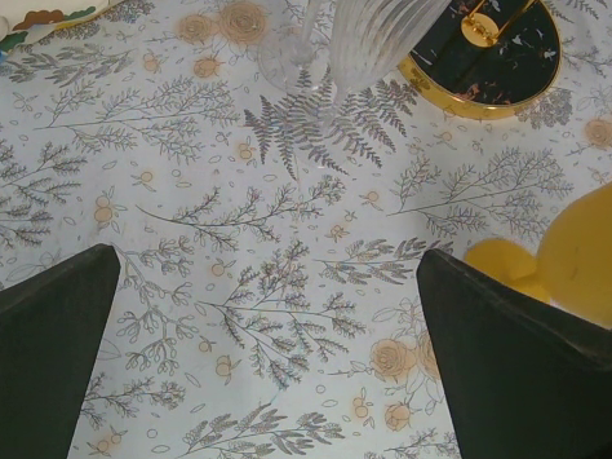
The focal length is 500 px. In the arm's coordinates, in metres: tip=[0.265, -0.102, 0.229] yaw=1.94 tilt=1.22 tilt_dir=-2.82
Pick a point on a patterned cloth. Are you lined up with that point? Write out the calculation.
Patterned cloth: pixel (266, 369)
Going straight down, the gripper lands at: (224, 326)
Offset right in the picture ≈ 0.030 m
Offset up in the picture ≈ -0.029 m
Picture right, in the arm's axes = (cos(yaw), sin(yaw)) = (cos(1.94), sin(1.94)) = (-0.361, 0.933)
Picture up, in the arm's axes = (-sin(yaw), cos(yaw)) = (-0.933, -0.361)
Move = offset right · picture right + offset up · picture up = 0.030 · (-0.361, 0.933) + (-0.029) · (-0.933, -0.361) = (0.016, 0.038) m
New position = tip + move = (0.265, -0.102) + (0.016, 0.038) = (0.281, -0.064) m
Length of the move = √(0.016² + 0.038²) = 0.041 m
Lined up (within 0.02 m)? 0.041 ≥ 0.02, so no
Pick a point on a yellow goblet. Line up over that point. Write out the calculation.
Yellow goblet: pixel (608, 263)
Going straight down, the gripper lands at: (224, 326)
Offset right in the picture ≈ 0.170 m
Offset up in the picture ≈ 0.017 m
Picture right, in the arm's axes = (cos(yaw), sin(yaw)) = (cos(1.94), sin(1.94)) = (-0.361, 0.933)
Picture up, in the arm's axes = (-sin(yaw), cos(yaw)) = (-0.933, -0.361)
Move = offset right · picture right + offset up · picture up = 0.170 · (-0.361, 0.933) + 0.017 · (-0.933, -0.361) = (-0.077, 0.152) m
New position = tip + move = (0.265, -0.102) + (-0.077, 0.152) = (0.188, 0.050) m
Length of the move = √((-0.077)² + 0.152²) = 0.170 m
Lined up before the move (within 0.02 m)? 0.170 ≥ 0.02, so no
